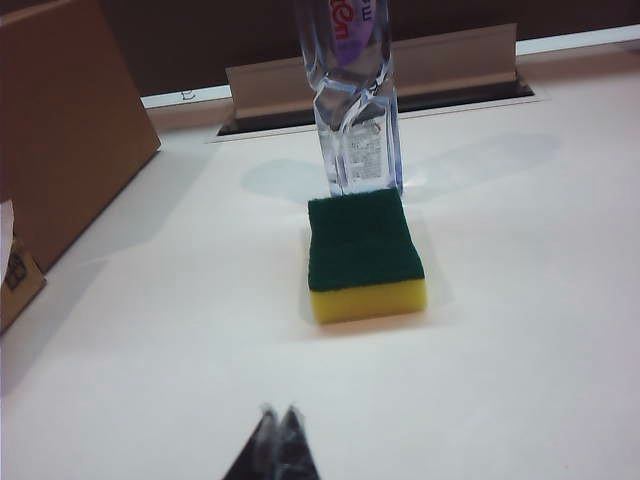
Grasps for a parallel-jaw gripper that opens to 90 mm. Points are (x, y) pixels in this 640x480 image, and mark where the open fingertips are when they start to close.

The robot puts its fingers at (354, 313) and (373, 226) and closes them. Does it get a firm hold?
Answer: No

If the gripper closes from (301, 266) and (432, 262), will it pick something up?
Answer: Yes

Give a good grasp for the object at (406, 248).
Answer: [[300, 267], [425, 248]]

